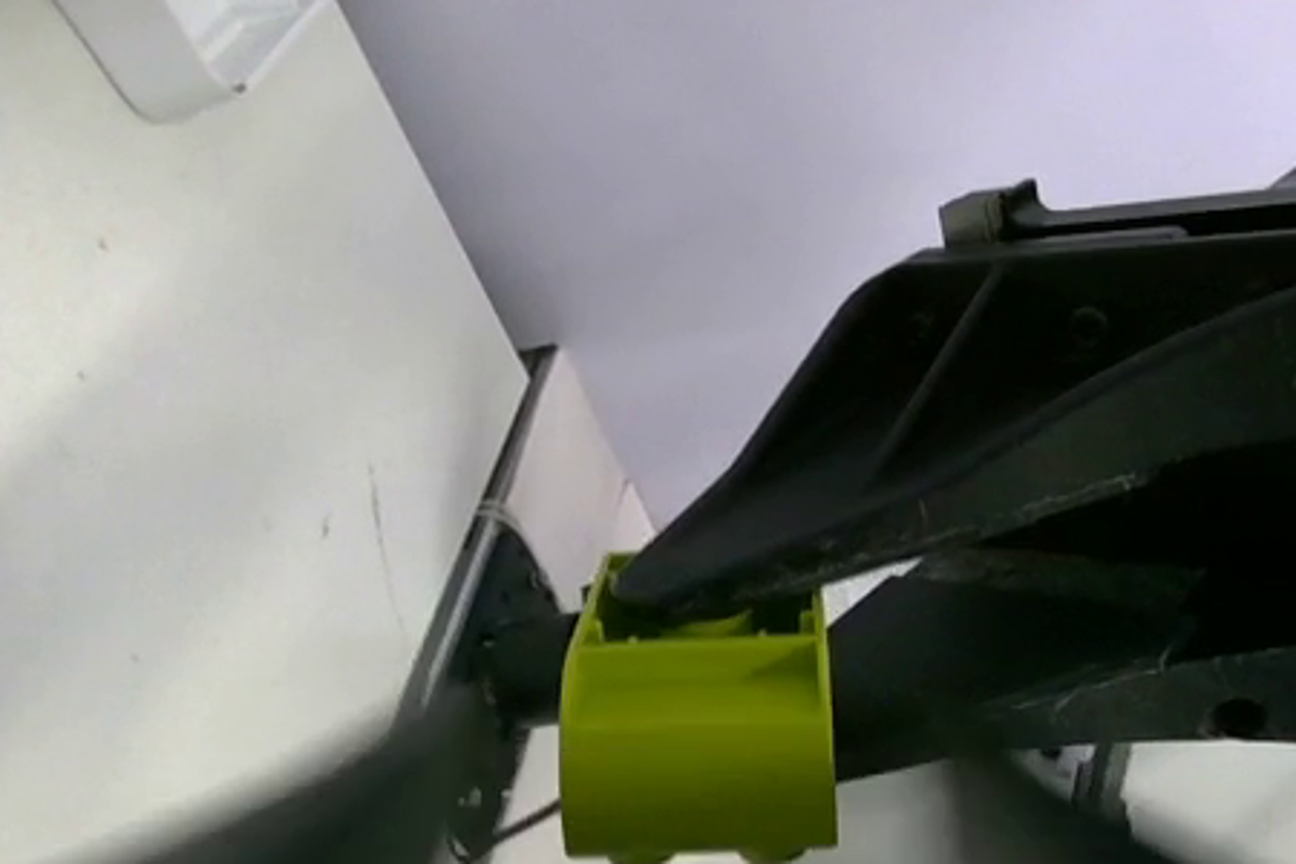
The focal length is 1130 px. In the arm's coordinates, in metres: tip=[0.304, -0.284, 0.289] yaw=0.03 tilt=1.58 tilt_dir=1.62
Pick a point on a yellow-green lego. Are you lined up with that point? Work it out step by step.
Yellow-green lego: pixel (698, 741)
Going straight down, the gripper lands at: (697, 708)
Error right in the image: about -0.005 m
Error up in the image: about -0.009 m
Image right, in the arm's axes = (cos(yaw), sin(yaw)) = (cos(0.03), sin(0.03)) = (1.000, 0.030)
Image up, in the arm's axes = (-sin(yaw), cos(yaw)) = (-0.030, 1.000)
Move = error right * image right + error up * image up = -0.005 * (1.000, 0.030) + (-0.009) * (-0.030, 1.000) = (-0.005, -0.009) m
Goal = tip + move = (0.304, -0.284) + (-0.005, -0.009) = (0.299, -0.293) m
Length of the move = sqrt((-0.005)^2 + (-0.009)^2) = 0.010 m
Lined up (within 0.02 m)? 0.010 < 0.02, so yes
